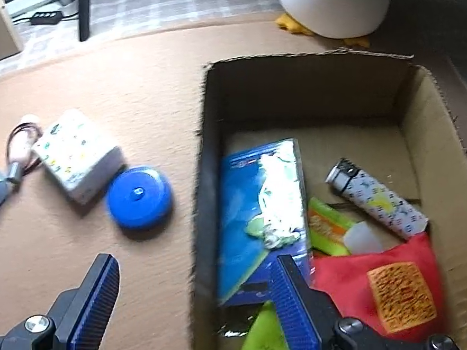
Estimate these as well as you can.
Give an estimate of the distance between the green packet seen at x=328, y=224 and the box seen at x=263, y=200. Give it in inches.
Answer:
1.9 in
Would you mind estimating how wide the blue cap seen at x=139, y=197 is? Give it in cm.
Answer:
5.0 cm
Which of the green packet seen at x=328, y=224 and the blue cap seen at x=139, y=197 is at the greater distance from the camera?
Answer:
the blue cap
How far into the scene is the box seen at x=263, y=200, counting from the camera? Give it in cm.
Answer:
20.7 cm
